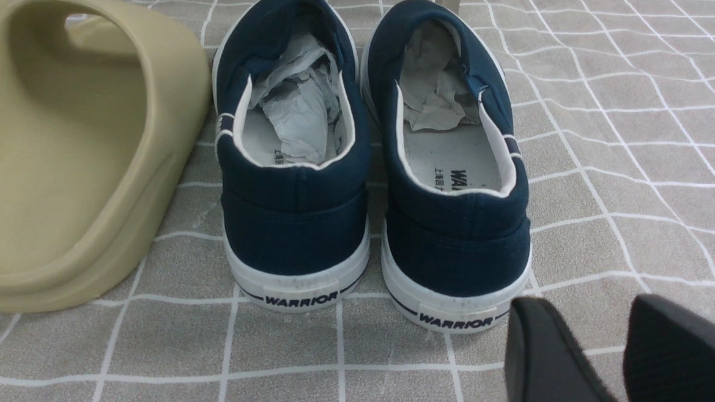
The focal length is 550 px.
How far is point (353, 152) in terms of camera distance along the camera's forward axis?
22.5 centimetres

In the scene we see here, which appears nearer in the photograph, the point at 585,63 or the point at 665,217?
the point at 665,217

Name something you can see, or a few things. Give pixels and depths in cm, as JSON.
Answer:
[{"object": "navy canvas slip-ons", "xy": [298, 224], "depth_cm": 22.3}]

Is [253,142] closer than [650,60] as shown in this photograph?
Yes

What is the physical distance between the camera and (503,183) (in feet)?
0.72

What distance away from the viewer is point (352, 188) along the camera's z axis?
0.23m

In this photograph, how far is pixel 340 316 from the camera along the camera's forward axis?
0.26 m

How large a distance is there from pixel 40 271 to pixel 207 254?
78 millimetres

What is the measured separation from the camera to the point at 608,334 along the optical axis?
0.25 meters

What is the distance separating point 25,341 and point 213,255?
8.9 cm

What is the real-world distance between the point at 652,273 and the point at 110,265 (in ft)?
0.86

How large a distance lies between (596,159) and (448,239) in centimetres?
17.7

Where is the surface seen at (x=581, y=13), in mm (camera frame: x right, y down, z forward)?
(202, -169, 502)

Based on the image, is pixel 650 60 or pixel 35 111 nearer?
pixel 35 111

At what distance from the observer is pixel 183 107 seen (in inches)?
11.43

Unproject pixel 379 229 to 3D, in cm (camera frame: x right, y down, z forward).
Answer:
(1.2, 1.5, 29.7)

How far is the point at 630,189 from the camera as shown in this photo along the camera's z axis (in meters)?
0.33

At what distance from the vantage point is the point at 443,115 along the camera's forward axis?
28.9 cm
